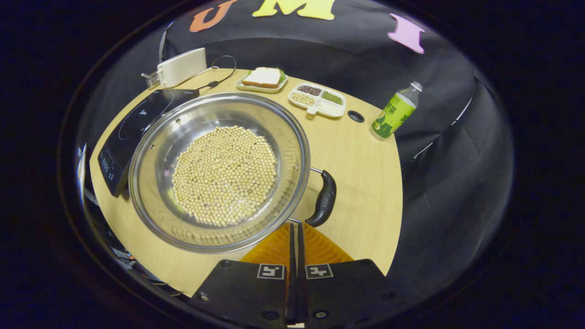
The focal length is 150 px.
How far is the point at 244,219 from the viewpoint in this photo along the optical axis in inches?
7.30

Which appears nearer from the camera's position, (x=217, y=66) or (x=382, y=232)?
(x=382, y=232)

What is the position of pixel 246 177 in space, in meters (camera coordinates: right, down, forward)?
(-0.073, 0.016, 0.219)

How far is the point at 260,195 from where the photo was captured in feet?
0.685

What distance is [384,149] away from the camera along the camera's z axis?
340 mm

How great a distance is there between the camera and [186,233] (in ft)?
0.436

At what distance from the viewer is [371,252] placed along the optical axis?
0.649 feet

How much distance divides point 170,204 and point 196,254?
9.8cm

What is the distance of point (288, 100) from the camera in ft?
1.241

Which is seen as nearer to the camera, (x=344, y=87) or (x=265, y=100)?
(x=265, y=100)

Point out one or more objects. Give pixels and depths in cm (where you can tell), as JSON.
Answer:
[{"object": "wooden table", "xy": [365, 183], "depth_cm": 27.3}, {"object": "round stainless-steel pot", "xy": [219, 171], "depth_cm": 21.6}, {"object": "black glass induction cooktop", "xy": [130, 125]}]

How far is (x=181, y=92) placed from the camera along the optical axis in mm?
259

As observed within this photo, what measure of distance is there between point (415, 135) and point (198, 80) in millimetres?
1095

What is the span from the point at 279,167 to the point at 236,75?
0.508 meters

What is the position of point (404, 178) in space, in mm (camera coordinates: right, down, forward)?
(751, 82, 786)

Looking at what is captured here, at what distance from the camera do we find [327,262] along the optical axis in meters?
0.076

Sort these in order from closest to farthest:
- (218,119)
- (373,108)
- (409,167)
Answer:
(218,119) → (373,108) → (409,167)

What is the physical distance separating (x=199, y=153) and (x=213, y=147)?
0.030m
